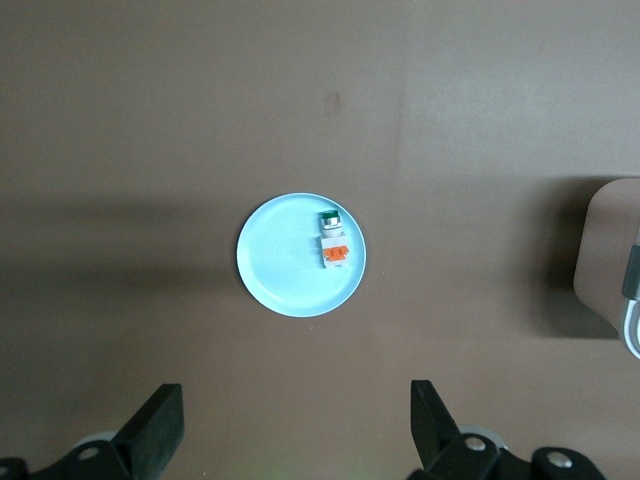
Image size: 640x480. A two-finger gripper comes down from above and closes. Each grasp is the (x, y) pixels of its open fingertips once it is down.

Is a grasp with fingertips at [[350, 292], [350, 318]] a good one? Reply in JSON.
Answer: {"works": false, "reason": "finger_hits_object"}

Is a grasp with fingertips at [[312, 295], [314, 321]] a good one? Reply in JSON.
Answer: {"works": true}

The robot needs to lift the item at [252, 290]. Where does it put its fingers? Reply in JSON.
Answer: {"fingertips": [[315, 256], [371, 261]]}

